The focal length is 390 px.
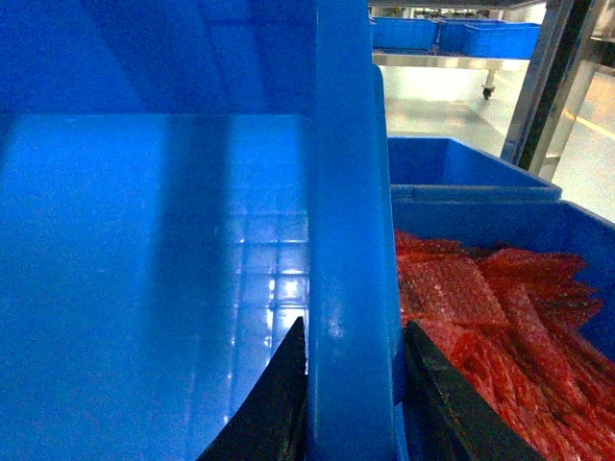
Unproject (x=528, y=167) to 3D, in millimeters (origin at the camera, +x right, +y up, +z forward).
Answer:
(458, 152, 825)

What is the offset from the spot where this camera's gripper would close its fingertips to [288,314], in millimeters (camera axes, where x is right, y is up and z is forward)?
(-25, -24, 138)

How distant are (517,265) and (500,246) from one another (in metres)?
0.107

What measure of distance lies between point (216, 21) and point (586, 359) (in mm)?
464

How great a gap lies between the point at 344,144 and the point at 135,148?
0.240 metres

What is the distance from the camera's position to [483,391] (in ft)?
1.091

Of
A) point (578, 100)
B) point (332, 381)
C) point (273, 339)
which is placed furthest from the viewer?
point (578, 100)

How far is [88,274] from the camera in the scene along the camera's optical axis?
0.249 metres

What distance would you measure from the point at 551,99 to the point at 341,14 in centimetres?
80.0

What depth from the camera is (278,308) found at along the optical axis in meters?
0.239

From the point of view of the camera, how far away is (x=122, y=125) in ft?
0.965

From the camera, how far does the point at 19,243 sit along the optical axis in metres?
0.256

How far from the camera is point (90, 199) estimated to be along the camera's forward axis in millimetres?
272

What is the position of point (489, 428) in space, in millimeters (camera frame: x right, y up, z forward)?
(30, -32, 65)

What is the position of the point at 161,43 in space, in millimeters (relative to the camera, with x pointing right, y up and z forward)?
(-97, 124, 244)

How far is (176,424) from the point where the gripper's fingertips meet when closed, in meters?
0.155

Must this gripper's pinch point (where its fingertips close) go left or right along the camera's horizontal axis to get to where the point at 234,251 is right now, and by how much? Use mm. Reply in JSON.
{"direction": "left", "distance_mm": 60}

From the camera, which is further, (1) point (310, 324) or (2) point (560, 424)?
(2) point (560, 424)

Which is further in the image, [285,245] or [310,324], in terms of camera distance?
[285,245]

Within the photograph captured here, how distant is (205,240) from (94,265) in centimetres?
7.4

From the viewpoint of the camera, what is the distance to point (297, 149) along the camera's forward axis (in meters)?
0.283

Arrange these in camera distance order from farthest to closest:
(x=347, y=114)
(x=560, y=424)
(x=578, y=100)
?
(x=578, y=100)
(x=560, y=424)
(x=347, y=114)

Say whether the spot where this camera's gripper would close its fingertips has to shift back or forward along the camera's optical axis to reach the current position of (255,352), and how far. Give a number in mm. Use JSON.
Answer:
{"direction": "forward", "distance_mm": 125}

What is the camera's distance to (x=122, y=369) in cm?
22.1

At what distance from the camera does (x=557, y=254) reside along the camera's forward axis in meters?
0.515

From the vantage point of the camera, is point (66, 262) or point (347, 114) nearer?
point (347, 114)

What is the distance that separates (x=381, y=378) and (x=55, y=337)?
232mm
